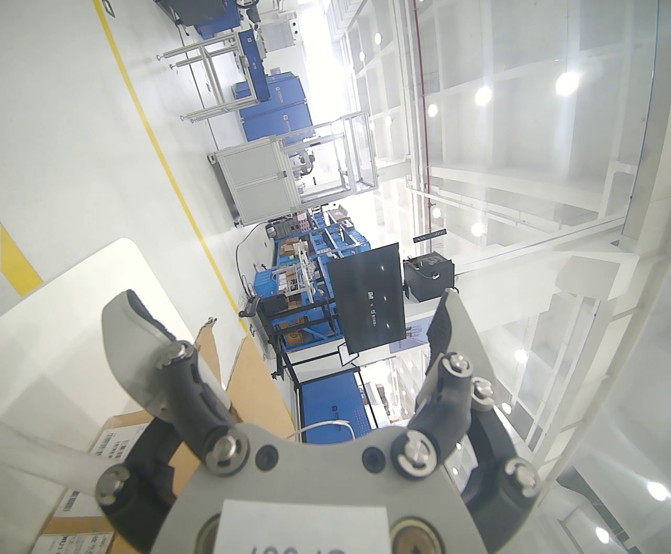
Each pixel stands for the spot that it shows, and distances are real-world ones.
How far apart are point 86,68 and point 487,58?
231.15 inches

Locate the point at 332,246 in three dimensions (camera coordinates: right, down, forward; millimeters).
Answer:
(252, -734, 5279)

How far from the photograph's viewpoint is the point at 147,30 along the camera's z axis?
205.5 centimetres

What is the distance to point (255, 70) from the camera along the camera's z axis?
2.333m

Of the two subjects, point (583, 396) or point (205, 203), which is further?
point (583, 396)

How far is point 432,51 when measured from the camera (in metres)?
5.457

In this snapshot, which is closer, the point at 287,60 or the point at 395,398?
the point at 395,398

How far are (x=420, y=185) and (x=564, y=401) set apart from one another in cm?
584.2

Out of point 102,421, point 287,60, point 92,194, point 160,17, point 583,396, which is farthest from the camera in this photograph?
point 287,60

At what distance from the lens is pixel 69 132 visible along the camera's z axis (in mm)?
1038

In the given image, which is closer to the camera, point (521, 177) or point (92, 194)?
point (92, 194)

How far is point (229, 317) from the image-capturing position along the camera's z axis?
7.744ft

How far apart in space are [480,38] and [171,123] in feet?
18.295

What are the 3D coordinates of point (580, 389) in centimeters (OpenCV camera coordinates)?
(442.0, 183.1, 391.9)

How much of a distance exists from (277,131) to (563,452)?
32.311ft

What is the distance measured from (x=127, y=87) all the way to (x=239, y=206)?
173.6 cm

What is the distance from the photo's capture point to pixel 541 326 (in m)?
4.616

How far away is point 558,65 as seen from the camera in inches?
121.95

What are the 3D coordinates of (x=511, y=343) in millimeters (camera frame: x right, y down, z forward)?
(3955, 1280, 5019)

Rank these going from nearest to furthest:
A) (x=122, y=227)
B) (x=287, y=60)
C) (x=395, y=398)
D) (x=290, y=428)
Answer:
(x=290, y=428) → (x=122, y=227) → (x=395, y=398) → (x=287, y=60)

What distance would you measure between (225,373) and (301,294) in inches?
69.94

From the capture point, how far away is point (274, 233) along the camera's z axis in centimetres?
597.9

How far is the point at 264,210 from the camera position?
334.4 centimetres
